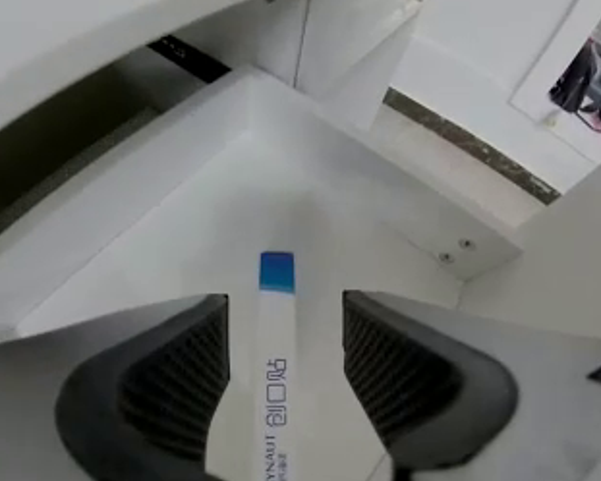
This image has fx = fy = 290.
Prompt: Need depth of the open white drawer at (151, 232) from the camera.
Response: Approximately 257 millimeters.

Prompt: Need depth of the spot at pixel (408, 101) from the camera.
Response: Approximately 1145 millimeters.

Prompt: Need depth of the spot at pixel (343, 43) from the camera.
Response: Approximately 269 millimeters.

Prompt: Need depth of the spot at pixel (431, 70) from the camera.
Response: Approximately 972 millimeters.

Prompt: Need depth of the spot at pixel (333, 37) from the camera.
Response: Approximately 242 millimeters.

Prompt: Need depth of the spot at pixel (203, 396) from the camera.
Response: Approximately 113 millimeters.

